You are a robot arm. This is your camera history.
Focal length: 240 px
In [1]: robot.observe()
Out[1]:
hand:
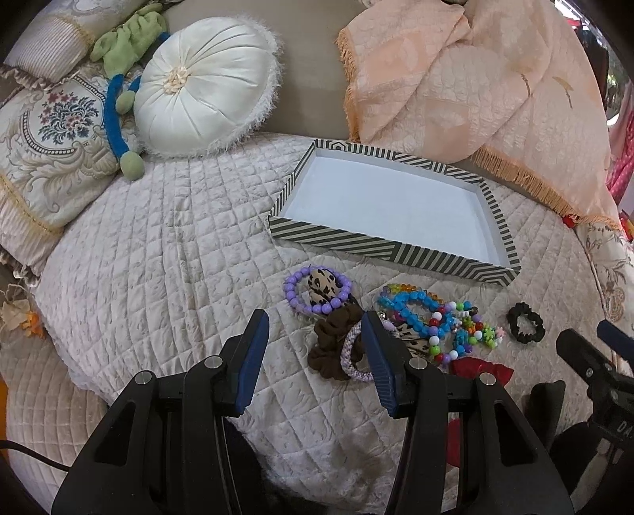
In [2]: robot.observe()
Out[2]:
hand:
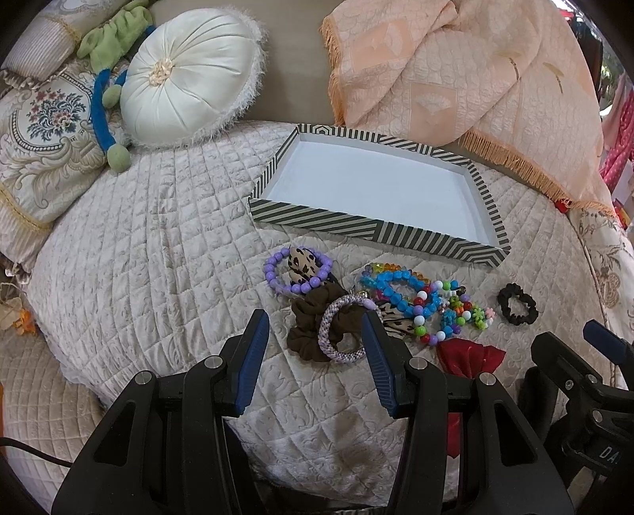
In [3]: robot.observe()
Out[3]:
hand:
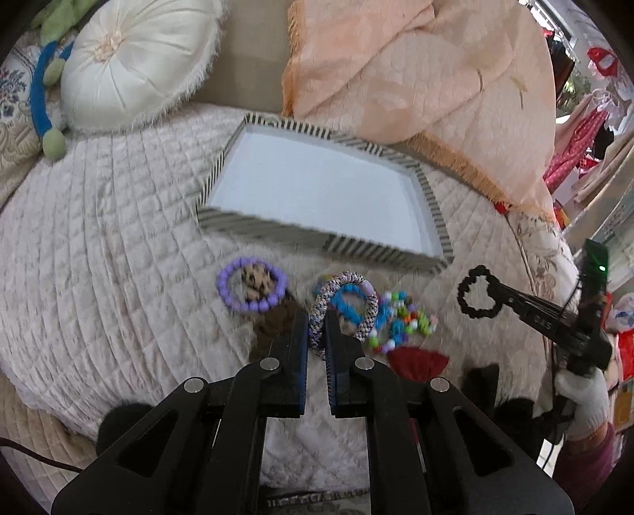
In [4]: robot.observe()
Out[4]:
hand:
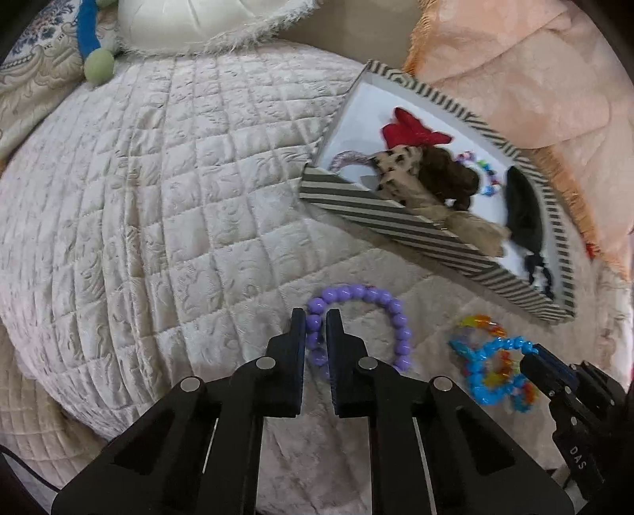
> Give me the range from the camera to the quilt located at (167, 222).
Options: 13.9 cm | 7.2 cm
13.9 cm
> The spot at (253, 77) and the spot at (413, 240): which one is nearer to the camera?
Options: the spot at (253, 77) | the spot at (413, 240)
the spot at (413, 240)
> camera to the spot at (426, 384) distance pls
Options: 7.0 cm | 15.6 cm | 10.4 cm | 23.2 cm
7.0 cm
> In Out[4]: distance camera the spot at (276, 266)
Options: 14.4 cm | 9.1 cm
14.4 cm
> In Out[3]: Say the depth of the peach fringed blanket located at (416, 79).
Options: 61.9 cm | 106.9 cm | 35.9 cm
35.9 cm
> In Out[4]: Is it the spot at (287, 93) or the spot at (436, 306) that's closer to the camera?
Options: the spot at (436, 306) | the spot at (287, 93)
the spot at (436, 306)
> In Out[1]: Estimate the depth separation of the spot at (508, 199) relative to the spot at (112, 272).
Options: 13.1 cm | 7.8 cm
13.1 cm
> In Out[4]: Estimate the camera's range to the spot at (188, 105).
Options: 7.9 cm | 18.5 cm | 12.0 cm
18.5 cm
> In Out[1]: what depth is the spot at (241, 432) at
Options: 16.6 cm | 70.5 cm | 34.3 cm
16.6 cm
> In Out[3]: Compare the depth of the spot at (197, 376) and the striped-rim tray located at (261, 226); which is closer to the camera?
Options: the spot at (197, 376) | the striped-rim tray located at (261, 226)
the spot at (197, 376)
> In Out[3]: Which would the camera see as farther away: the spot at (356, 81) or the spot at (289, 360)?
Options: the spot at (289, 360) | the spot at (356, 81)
the spot at (356, 81)
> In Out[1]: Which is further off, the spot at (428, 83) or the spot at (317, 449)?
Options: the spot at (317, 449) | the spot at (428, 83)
the spot at (428, 83)
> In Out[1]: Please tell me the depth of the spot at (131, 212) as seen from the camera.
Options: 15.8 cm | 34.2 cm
34.2 cm
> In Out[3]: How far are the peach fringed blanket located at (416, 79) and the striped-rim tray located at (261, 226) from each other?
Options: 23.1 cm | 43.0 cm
43.0 cm
